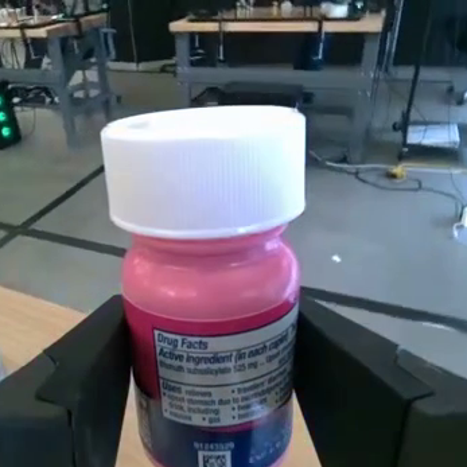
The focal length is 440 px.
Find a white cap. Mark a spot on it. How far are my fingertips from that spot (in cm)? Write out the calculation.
Where the fingertips would meet: pixel (214, 315), depth ≈ 10.9 cm
White cap: pixel (206, 163), depth ≈ 6.8 cm
Ahead = object depth - fingertip depth = 6.8 - 10.9 = -4.1 cm
Right of the fingertips ≈ -0.5 cm
Down from the fingertips ≈ -3.0 cm
Total distance = sqrt(ahead^2 + right^2 + down^2) = sqrt((-4.1)^2 + (-0.5)^2 + (-3.0)^2) = 5.1 cm
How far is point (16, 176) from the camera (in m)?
2.98
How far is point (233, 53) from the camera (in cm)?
275.9
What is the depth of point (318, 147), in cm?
287.3
